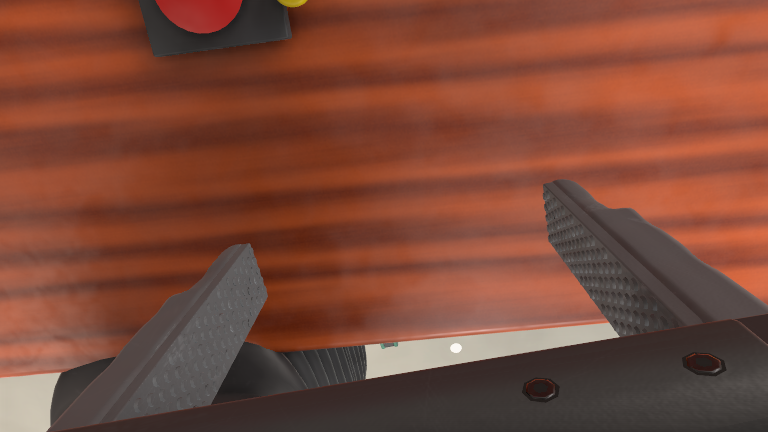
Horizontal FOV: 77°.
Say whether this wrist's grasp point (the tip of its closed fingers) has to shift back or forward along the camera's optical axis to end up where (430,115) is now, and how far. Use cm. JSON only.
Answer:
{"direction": "forward", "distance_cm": 23.1}

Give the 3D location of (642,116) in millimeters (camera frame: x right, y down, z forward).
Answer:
(218, -84, 411)

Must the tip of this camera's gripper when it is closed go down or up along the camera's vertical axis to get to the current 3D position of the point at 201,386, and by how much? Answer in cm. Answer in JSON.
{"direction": "down", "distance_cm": 3.7}

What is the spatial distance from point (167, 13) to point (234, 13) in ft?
0.162

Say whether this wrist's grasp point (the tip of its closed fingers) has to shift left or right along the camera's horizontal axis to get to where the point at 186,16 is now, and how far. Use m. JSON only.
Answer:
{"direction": "left", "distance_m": 0.149}

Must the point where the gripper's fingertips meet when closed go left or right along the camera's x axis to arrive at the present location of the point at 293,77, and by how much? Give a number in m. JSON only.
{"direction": "left", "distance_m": 0.081}

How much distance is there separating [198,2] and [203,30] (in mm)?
19

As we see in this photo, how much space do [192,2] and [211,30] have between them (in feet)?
0.071

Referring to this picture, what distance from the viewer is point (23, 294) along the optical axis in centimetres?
49.1

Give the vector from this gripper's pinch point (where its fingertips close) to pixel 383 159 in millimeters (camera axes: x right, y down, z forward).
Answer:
(-6, -60, 245)

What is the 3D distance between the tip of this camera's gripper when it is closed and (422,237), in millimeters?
272

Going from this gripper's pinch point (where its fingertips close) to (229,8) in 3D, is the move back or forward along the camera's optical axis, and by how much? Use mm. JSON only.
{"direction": "forward", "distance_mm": 168}

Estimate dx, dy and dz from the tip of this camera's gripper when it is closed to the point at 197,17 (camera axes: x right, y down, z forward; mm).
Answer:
(-141, -155, 169)

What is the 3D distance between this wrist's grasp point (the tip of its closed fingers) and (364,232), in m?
0.271

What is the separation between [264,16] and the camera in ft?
1.221

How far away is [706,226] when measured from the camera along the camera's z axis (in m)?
0.442

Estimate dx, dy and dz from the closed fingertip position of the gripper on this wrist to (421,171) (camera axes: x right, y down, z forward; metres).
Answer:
(0.028, -0.050, 0.248)

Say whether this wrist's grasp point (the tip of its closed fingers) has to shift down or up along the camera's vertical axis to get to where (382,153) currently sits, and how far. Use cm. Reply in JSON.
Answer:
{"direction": "up", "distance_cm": 6.5}

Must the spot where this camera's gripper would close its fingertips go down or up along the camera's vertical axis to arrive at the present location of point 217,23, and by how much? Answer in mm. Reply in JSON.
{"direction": "up", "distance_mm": 151}

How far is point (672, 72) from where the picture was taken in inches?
15.66
